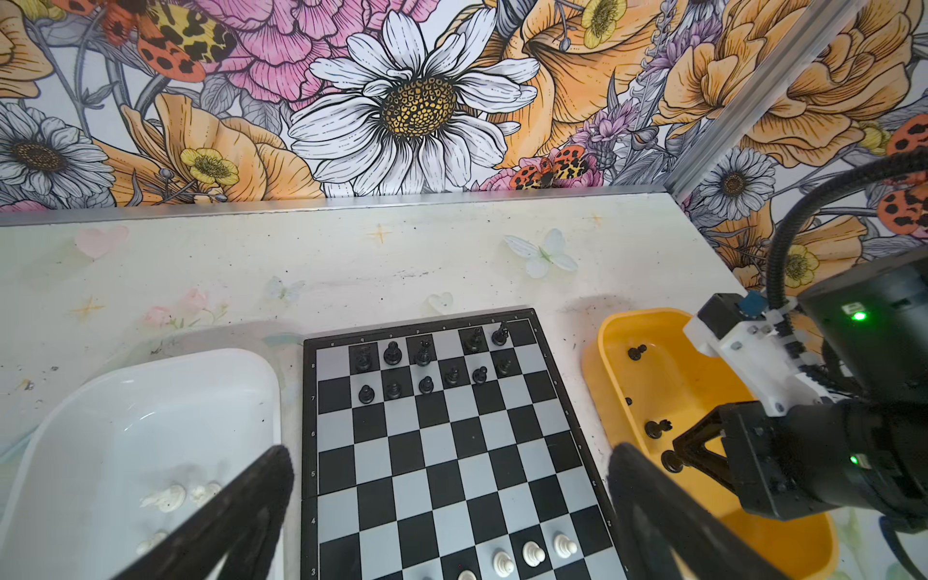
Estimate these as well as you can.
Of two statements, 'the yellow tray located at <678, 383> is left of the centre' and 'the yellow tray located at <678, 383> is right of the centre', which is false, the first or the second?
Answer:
the first
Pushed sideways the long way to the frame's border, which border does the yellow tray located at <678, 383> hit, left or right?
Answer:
left
